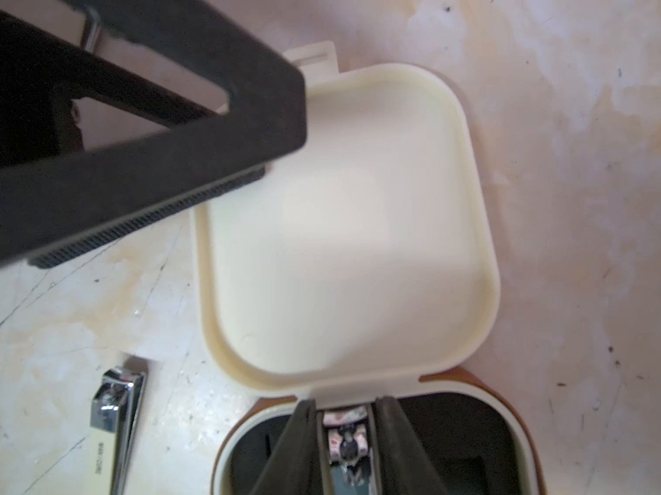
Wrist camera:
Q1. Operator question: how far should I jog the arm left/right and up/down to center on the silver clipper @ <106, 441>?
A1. 0.092 m to the left, 0.022 m down

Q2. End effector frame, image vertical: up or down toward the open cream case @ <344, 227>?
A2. Up

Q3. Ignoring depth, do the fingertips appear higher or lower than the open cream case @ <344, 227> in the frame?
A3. Lower

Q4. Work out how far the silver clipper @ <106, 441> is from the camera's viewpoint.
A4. 0.113 m

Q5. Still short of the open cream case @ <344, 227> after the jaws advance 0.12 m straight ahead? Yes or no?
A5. No

